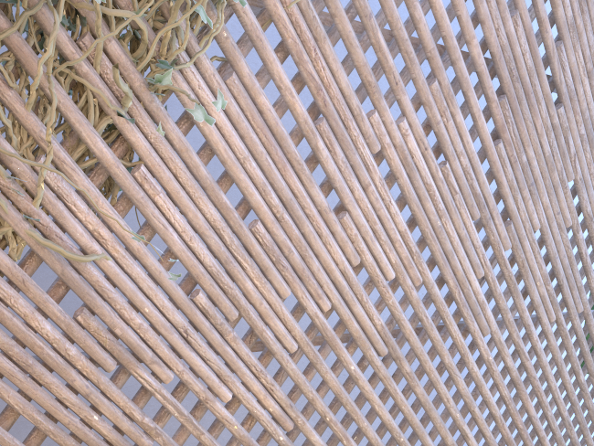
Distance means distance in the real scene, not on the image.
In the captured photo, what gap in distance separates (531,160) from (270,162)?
1.12 metres

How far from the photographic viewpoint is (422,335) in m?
2.58

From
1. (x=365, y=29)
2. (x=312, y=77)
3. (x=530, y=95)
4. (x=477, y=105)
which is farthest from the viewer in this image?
(x=530, y=95)

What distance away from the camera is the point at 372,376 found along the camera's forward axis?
2.44 metres

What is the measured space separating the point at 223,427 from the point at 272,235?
50 centimetres

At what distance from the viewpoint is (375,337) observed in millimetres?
2331

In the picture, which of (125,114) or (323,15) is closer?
(125,114)

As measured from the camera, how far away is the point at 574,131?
2.96 meters

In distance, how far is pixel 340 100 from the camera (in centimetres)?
221

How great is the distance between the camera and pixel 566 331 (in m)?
3.06

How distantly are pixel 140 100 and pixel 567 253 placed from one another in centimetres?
181

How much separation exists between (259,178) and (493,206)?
969 millimetres

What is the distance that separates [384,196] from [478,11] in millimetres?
598

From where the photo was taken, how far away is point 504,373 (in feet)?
9.57

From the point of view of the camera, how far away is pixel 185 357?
189 centimetres

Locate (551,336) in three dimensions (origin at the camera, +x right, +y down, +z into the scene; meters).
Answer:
(0.98, 0.40, 3.00)

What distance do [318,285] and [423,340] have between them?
22.6 inches

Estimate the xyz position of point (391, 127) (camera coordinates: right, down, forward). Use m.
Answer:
(0.26, -0.23, 2.35)

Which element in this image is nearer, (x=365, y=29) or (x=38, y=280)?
(x=365, y=29)

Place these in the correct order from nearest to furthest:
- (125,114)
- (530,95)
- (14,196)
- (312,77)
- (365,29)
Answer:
(14,196), (125,114), (312,77), (365,29), (530,95)

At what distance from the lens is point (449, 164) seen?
2541mm

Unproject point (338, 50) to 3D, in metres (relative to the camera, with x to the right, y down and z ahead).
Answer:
(0.18, -0.67, 3.88)

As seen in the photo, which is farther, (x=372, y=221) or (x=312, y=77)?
(x=372, y=221)
